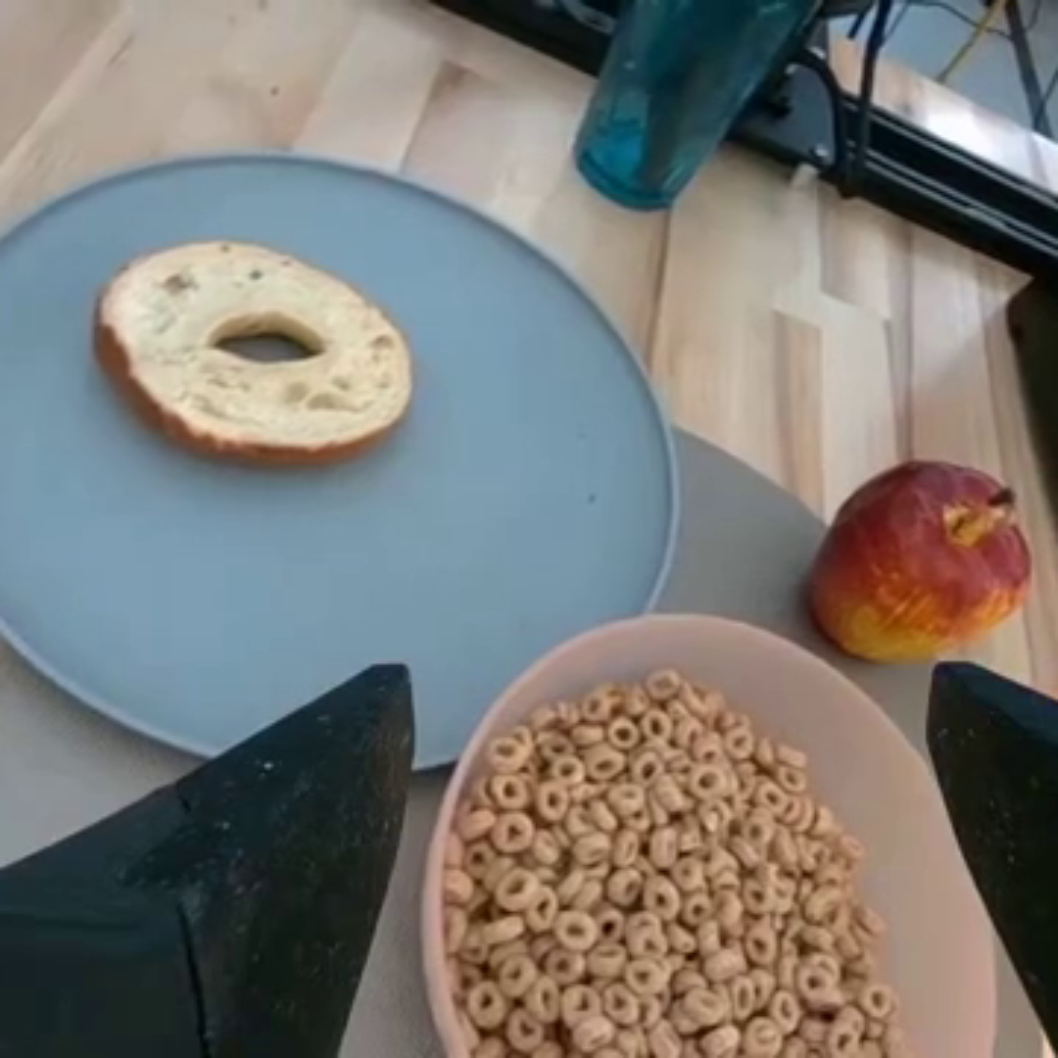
### If a tool sweeps the bagel leftward in the camera image, does the bagel get closer to the red apple?
no

### If the gripper is at the image centre, which way, right or left, must it move in the image to get away from the red apple?
left

### If the bagel is the target, which direction of camera turn would worsen the aim, right or left?
right

